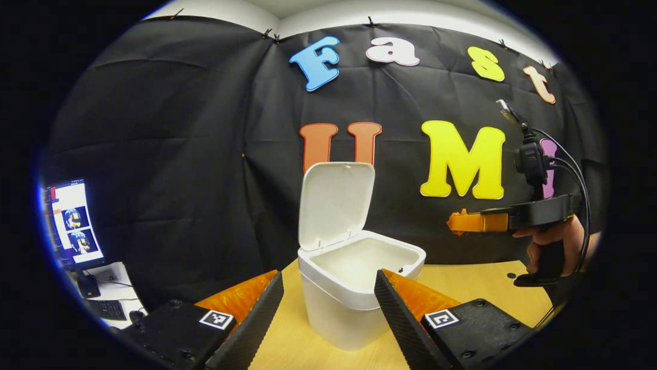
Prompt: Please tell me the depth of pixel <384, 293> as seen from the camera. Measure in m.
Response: 0.109

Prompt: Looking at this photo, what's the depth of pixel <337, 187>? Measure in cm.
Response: 36.2

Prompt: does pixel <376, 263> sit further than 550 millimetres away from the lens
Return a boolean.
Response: False

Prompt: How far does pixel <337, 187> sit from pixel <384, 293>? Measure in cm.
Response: 26.6

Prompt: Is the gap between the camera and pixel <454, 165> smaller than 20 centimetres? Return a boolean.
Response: False

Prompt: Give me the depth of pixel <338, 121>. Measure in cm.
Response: 69.5

